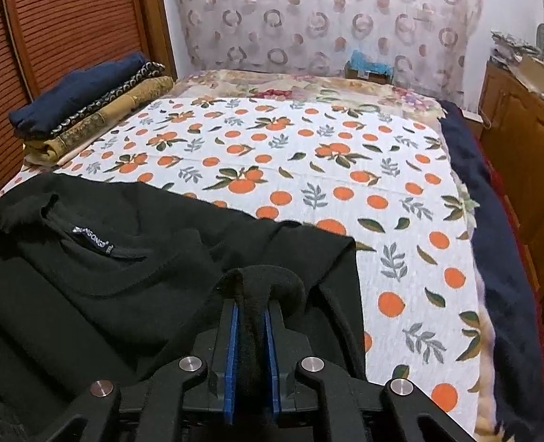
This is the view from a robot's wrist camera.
pixel 159,112 camera depth: 1.4 feet
far object pixel 102,306 vs pixel 257,58: pixel 257,58
pixel 402,51 vs pixel 427,342 nearer: pixel 427,342
estimated depth of pixel 249,5: 5.8 feet
pixel 469,99 camera distance: 5.5 feet
